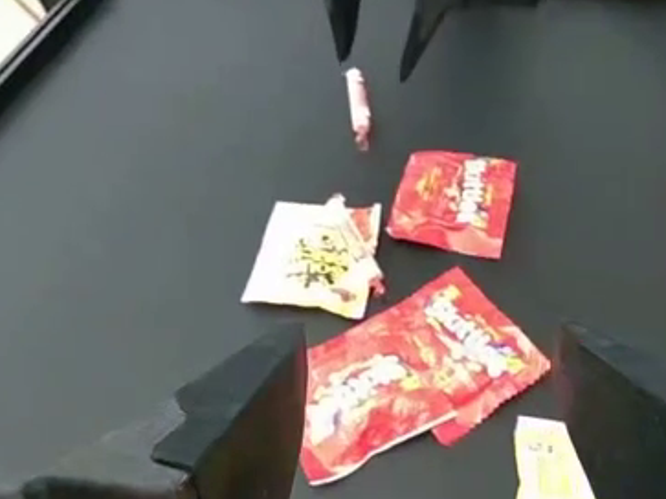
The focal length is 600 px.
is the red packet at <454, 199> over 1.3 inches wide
Yes.
